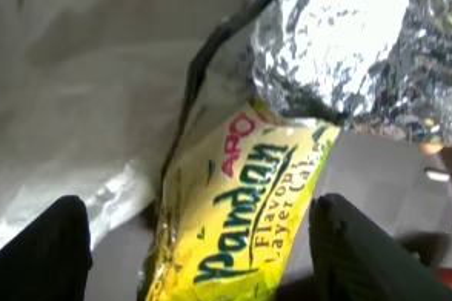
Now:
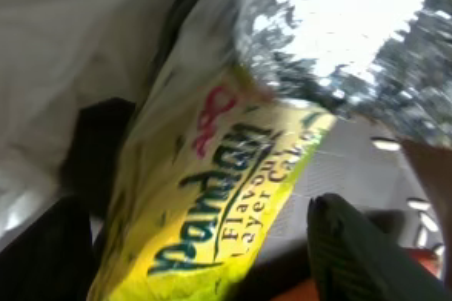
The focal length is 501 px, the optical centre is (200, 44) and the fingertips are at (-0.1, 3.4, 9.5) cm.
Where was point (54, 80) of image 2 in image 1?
[171, 107]
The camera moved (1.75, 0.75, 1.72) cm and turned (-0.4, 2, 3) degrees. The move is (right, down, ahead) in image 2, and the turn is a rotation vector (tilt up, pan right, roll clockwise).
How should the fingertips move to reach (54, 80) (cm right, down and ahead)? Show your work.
Same point in image 1: (171, 107)
Lens distortion: small
Without the rotation = (171, 107) rotated by (0.4, -2, -3) degrees = (157, 105)
Disparity in x = 157 - 54 = 103 px
Pixels from centre = 157 - 200 = -43 px
Depth = (focal length * move right - pixels from centre * move ahead) / disparity = (501 * 1.75 - (-43) * 1.72) / 103 = (876.75 - (-73.96)) / 103 = 950.71 / 103 = 9.2 cm
Right of the camera = (x - centre x) * depth / focal length = (54 - 200) * 9.2 / 501 = -2.7 cm
Down from the camera = (y - centre y) * depth / focal length = (80 - 44) * 9.2 / 501 = 0.7 cm
From the fingertips = (right, down, depth) - fingertips = (-2.7, 0.7, 9.2) - (-0.1, 3.4, 9.5) = (-2.6, -2.7, -0.3) cm
Between the fingers? no
